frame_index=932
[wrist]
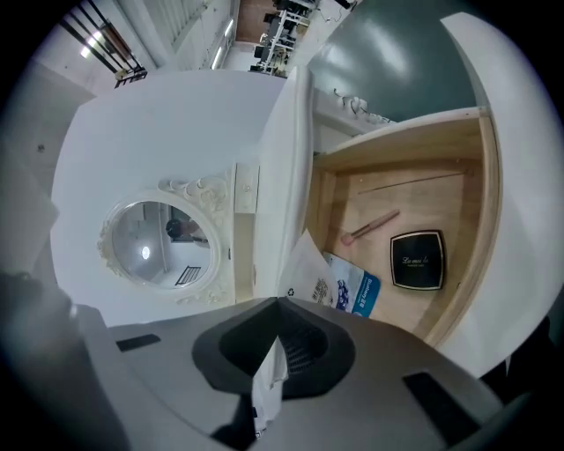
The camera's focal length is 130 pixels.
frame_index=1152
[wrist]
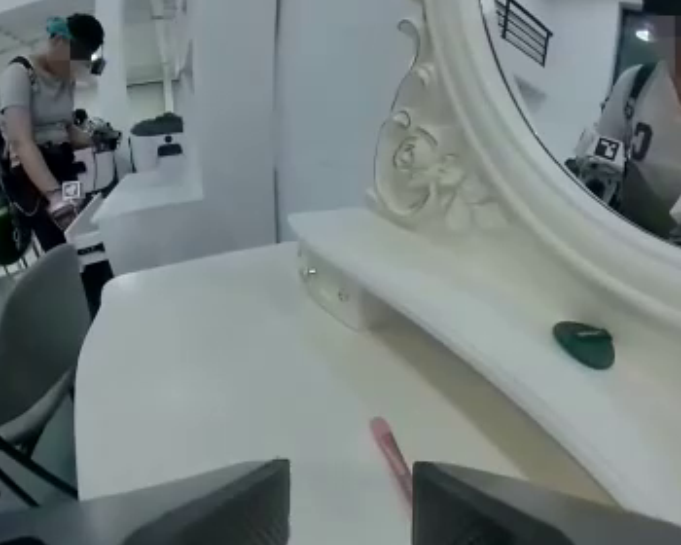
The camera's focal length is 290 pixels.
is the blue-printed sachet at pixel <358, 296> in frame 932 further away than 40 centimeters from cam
No

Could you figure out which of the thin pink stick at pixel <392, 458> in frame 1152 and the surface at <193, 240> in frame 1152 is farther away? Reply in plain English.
Between the thin pink stick at pixel <392, 458> in frame 1152 and the surface at <193, 240> in frame 1152, the more distant from the lens is the surface at <193, 240> in frame 1152.

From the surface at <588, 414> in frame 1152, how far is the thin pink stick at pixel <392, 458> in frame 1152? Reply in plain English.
As the crow flies, the surface at <588, 414> in frame 1152 to the thin pink stick at pixel <392, 458> in frame 1152 is 14.5 centimeters.

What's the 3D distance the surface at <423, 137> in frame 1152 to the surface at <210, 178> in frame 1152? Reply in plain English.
Taking depth into account, the surface at <423, 137> in frame 1152 and the surface at <210, 178> in frame 1152 are 78.5 centimeters apart.

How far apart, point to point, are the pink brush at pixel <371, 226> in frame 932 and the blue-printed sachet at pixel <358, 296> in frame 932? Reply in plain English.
The distance of the pink brush at pixel <371, 226> in frame 932 from the blue-printed sachet at pixel <358, 296> in frame 932 is about 12.3 centimeters.

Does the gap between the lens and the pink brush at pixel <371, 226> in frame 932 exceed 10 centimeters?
Yes

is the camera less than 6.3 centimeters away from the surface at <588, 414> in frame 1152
No

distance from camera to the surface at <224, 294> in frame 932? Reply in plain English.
The estimated depth of the surface at <224, 294> in frame 932 from the camera is 63.2 centimeters.

